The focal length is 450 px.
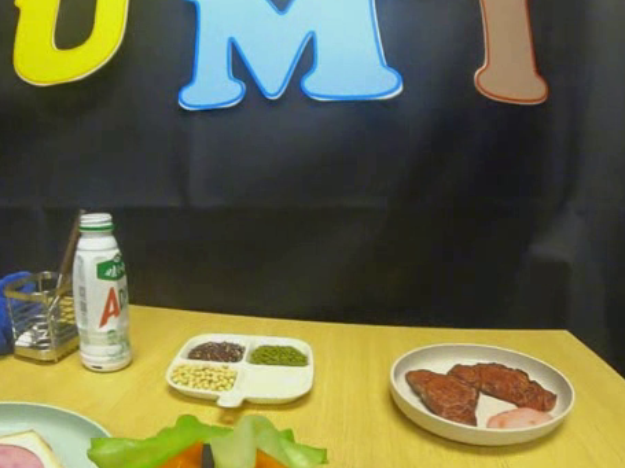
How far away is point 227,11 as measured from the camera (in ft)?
2.191

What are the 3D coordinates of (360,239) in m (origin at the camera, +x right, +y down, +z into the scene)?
(0.075, 0.009, 0.697)

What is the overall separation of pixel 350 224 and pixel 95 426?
49.2cm

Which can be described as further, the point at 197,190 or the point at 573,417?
the point at 197,190

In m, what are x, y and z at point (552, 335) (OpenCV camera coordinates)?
(0.405, 0.177, 0.650)

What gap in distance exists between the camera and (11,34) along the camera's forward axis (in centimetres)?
71.5

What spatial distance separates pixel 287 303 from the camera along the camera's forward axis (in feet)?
2.362

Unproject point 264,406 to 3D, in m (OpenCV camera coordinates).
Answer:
(-0.044, 0.204, 0.431)

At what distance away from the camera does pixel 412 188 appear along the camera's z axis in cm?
68.1

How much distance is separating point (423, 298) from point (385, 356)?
6.84 inches

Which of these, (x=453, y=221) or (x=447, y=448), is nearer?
(x=447, y=448)

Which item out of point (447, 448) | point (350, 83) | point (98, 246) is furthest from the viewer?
point (350, 83)

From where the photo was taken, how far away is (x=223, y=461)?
0.387ft

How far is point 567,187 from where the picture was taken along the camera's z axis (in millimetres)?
686

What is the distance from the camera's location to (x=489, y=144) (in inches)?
26.52

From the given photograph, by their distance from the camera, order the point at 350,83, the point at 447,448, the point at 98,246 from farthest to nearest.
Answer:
the point at 350,83 > the point at 98,246 > the point at 447,448

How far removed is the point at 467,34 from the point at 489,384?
23.27 inches

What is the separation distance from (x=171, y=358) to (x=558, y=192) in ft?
2.226

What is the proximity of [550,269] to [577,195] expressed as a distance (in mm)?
155

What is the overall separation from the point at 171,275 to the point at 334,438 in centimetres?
46.0

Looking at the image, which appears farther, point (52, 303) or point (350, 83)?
point (350, 83)

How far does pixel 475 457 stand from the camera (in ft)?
1.103

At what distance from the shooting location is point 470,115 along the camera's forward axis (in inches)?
26.13
